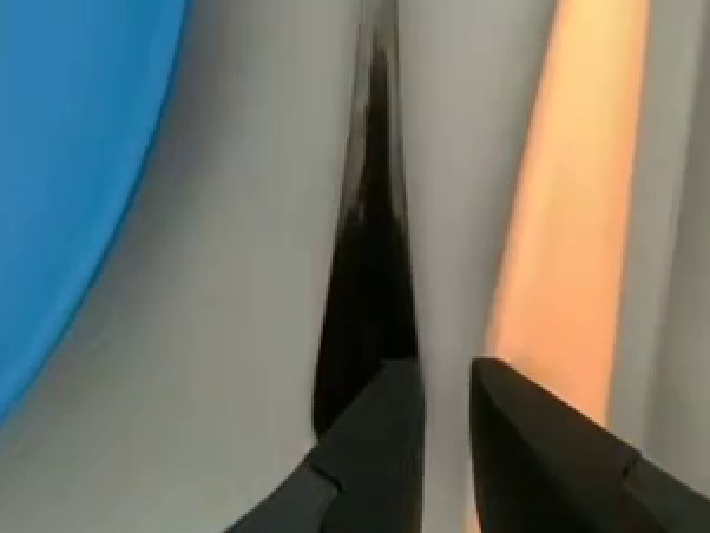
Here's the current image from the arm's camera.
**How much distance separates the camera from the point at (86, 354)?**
5.0 in

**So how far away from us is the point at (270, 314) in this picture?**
4.9 in

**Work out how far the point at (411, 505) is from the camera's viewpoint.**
2.7 in

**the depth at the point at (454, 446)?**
4.8 in

